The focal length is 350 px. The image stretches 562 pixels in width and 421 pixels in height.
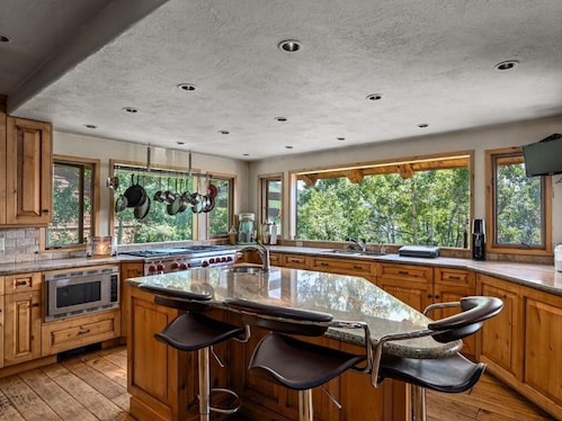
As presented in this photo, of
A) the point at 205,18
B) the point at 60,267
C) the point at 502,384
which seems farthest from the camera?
the point at 60,267

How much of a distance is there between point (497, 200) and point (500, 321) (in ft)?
4.59

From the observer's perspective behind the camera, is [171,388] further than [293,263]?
No

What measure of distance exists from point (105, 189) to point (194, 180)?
1.25m

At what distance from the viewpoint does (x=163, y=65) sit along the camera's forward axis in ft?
7.38

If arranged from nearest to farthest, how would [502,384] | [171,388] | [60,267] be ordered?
[171,388] < [502,384] < [60,267]

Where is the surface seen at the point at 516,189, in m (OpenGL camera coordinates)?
(2.42, 0.21, -3.38)

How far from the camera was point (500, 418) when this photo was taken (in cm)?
219

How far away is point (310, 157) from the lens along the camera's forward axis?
5.24 m

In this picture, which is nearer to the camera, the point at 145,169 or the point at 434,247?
the point at 434,247

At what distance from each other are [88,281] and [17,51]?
204 cm

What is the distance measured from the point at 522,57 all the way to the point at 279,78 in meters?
1.50

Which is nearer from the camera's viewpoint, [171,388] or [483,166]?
[171,388]

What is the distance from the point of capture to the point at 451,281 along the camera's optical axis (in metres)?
3.17

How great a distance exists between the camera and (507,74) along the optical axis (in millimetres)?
2238

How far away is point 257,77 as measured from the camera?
238 centimetres

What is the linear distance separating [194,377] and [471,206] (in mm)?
3183

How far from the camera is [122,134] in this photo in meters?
4.17

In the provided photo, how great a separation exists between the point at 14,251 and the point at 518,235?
5.01 meters

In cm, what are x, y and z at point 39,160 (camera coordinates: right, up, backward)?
(-230, 48, -359)

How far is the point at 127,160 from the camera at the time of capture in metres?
4.56

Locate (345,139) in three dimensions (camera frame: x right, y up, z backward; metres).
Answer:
(0.80, 0.87, -4.23)

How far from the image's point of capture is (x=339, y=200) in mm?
5148
